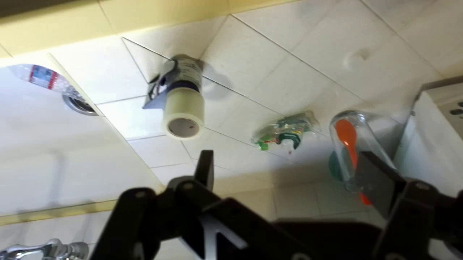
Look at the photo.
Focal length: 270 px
Q1. closest to cam between the orange spoon at x=346, y=132 and the cream cylindrical tape roll at x=183, y=110? Answer in a sentence.
A1. The cream cylindrical tape roll is in front.

Q2. I'm curious how wide the cream cylindrical tape roll at x=183, y=110 is. Tell me briefly.
A2. roughly 54 millimeters

Q3. Let me know the depth of the silver metal tap at x=53, y=248. Tell me briefly.
A3. Looks like 666 millimeters.

